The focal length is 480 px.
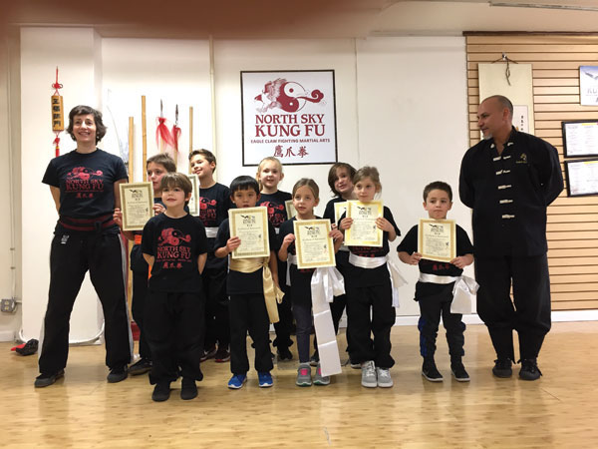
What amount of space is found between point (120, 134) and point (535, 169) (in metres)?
3.78

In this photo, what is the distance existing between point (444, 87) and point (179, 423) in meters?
4.21

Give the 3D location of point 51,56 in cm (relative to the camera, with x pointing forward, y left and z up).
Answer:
(442, 230, 156)

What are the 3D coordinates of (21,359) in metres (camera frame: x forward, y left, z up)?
(3.96, 2.31, -1.12)

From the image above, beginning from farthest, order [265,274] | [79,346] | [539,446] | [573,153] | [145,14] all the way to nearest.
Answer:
[573,153] → [79,346] → [265,274] → [539,446] → [145,14]

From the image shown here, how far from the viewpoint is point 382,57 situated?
5.04 meters

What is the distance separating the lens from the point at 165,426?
245 cm

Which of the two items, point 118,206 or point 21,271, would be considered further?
point 21,271

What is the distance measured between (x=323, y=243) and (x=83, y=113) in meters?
1.82

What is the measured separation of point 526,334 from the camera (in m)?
3.18

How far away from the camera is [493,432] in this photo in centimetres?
229

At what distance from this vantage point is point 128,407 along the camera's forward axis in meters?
2.74

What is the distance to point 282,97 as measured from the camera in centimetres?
496

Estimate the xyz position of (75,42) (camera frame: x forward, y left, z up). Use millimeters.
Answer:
(4441, 2090, 1699)

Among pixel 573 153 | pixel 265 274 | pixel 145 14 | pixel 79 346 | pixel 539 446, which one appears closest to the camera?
pixel 145 14

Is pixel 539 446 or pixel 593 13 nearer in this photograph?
pixel 539 446

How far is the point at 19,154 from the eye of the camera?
4676 millimetres

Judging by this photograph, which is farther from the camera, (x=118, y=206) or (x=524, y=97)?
(x=524, y=97)

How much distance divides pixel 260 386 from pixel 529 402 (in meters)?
1.59

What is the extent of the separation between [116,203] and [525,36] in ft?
15.0

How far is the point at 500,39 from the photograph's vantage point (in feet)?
16.9

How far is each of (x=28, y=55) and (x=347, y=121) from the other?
311cm

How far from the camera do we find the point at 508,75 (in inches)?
201
